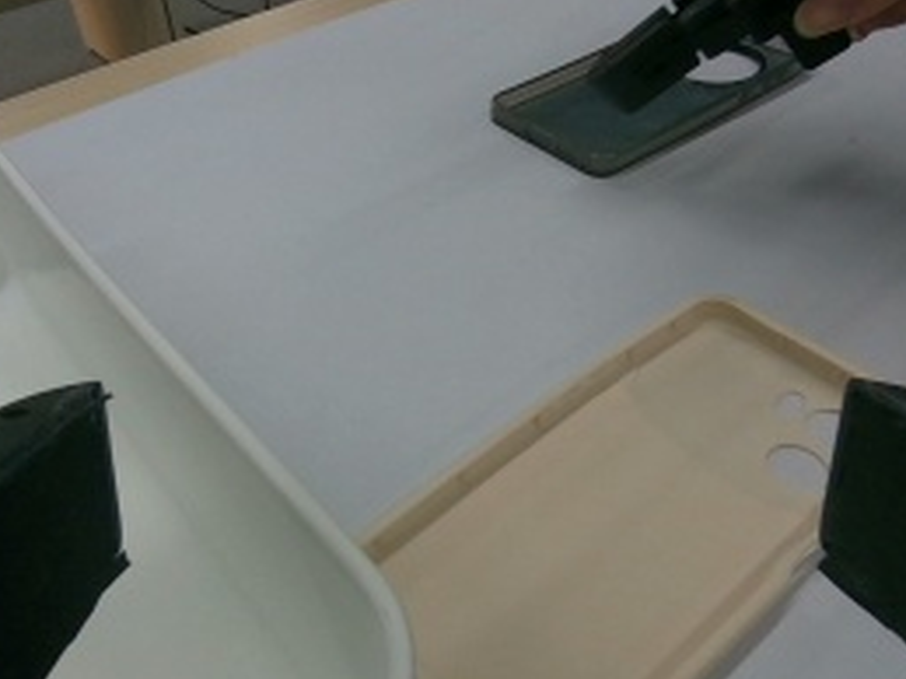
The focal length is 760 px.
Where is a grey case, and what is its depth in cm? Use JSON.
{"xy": [543, 120], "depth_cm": 36.8}
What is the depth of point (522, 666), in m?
0.187
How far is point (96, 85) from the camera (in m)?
0.479
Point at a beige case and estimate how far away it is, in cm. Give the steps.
Pixel: (613, 547)
Edges: (536, 409), (730, 671)
Size in pixels = √((730 − 536)² + (671 − 409)²) = 326 px
True size ≈ 8.9 cm
Depth = focal length × true size / size in pixels = 760 × 8.9 / 326 = 20.7 cm
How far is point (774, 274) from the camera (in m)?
0.291
